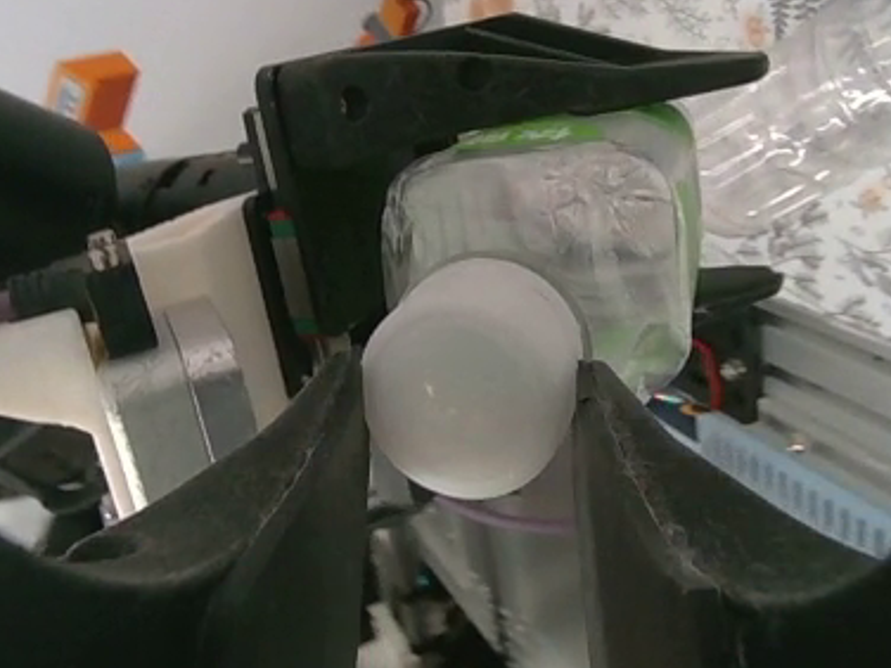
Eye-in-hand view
Quick check: width of the white bottle cap near (470, 368) (millimetres)? Answer in a sentence.
The real-world width of the white bottle cap near (470, 368) is close to 37 mm.
How far does the camera sit from the white bottle cap near (470, 368) (millimetres)? Answer in a sentence.
The scene depth at the white bottle cap near (470, 368) is 141 mm.
